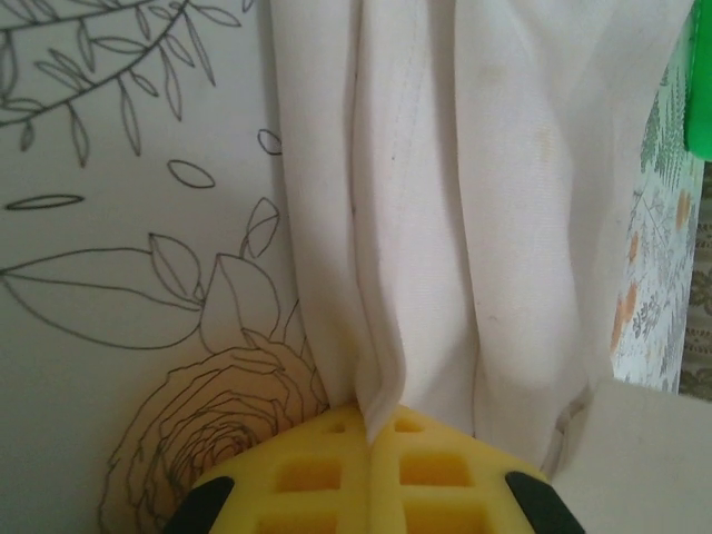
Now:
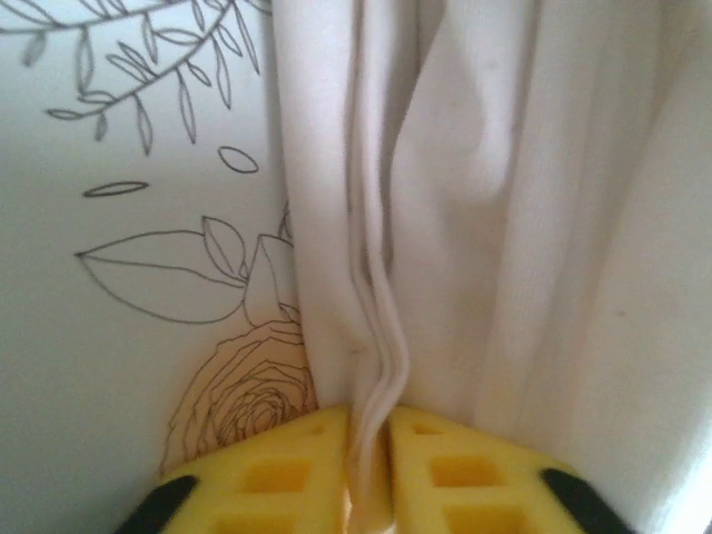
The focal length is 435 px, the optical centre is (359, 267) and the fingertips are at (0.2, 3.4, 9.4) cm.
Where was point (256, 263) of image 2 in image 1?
[214, 284]
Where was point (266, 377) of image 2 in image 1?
[228, 410]
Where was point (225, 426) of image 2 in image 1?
[178, 464]
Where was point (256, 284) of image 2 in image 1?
[214, 307]
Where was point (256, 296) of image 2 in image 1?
[214, 320]
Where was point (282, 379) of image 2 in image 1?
[246, 412]
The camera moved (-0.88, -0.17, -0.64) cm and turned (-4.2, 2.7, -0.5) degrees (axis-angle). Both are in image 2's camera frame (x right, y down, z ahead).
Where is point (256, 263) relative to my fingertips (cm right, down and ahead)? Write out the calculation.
Same point in image 1: (214, 284)
Lens distortion: small
With the camera's turn undone = (214, 284) rotated by (4.2, -2.7, 0.5) degrees = (191, 251)
Parallax in x = 191 - 256 = -65 px
Pixels from centre = 191 - 359 = -168 px
Depth = (focal length × move right - pixels from centre × move ahead) / parallax = (435 × (-0.88) - (-168) × (-0.64)) / (-65) = (-382.8 - 107.52) / (-65) = -490.32 / (-65) = 7.5 cm
Right of the camera = (x - centre x) × depth / focal length = (256 - 359) × 7.5 / 435 = -1.8 cm
Down from the camera = (y - centre y) × depth / focal length = (263 - 267) × 7.5 / 435 = -0.1 cm
Offset = (right, down, depth) - fingertips = (-1.8, -0.1, 7.5) - (0.2, 3.4, 9.4) = (-2.0, -3.5, -1.9) cm
Between the fingers? no
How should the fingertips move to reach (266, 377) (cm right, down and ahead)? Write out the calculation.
Same point in image 1: (228, 410)
Lens distortion: small
With the camera's turn undone = (228, 410) rotated by (4.2, -2.7, 0.5) degrees = (207, 376)
Parallax in x = 207 - 266 = -59 px
Pixels from centre = 207 - 359 = -152 px
Depth = (focal length × move right - pixels from centre × move ahead) / parallax = (435 × (-0.88) - (-152) × (-0.64)) / (-59) = (-382.8 - 97.28) / (-59) = -480.08 / (-59) = 8.1 cm
Right of the camera = (x - centre x) × depth / focal length = (266 - 359) × 8.1 / 435 = -1.7 cm
Down from the camera = (y - centre y) × depth / focal length = (377 - 267) × 8.1 / 435 = 2.0 cm
Offset = (right, down, depth) - fingertips = (-1.7, 2.0, 8.1) - (0.2, 3.4, 9.4) = (-1.9, -1.4, -1.3) cm
Between the fingers? no
